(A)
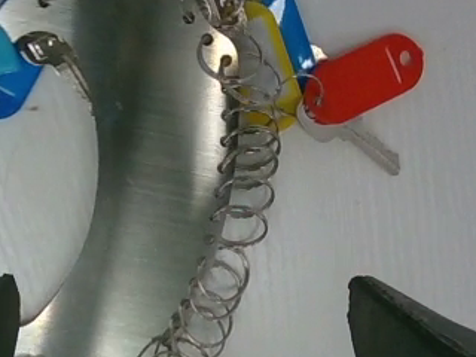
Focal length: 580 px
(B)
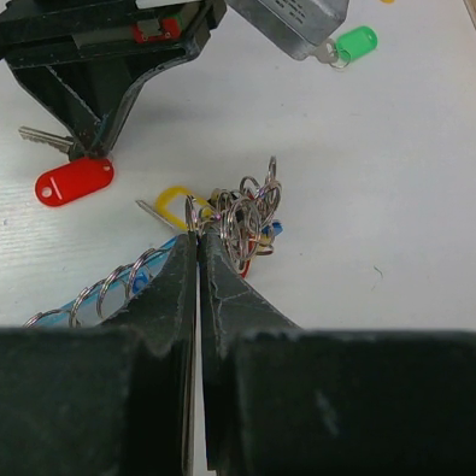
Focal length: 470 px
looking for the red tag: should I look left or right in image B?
Left
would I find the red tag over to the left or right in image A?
Right
